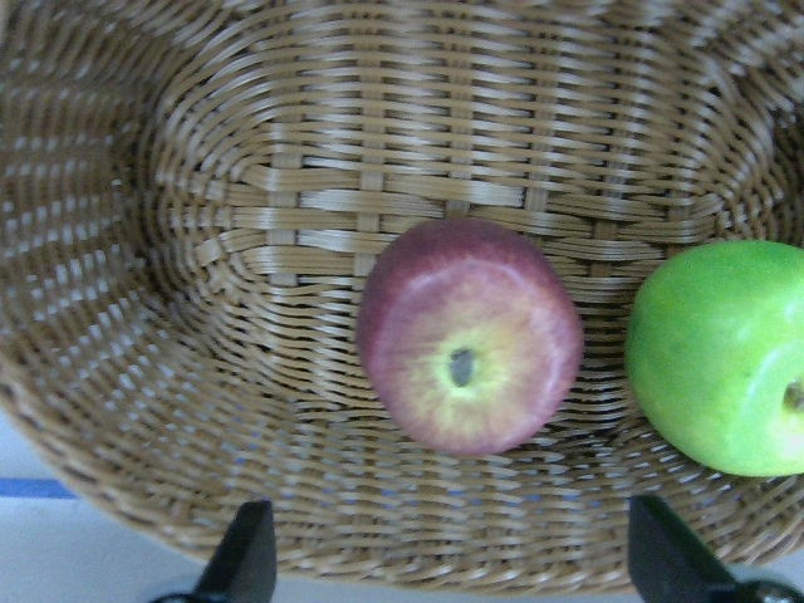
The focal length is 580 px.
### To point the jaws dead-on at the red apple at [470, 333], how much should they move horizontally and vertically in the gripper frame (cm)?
0.8 right; 4.6 up

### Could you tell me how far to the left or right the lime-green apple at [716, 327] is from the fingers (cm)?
8.7 right

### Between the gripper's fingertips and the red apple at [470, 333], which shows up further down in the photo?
the gripper's fingertips

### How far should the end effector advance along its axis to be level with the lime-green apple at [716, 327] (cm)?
3.0

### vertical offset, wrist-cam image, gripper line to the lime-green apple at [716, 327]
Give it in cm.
4.6 up

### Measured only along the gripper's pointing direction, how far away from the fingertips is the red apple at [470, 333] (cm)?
1.9

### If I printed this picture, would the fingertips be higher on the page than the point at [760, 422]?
no

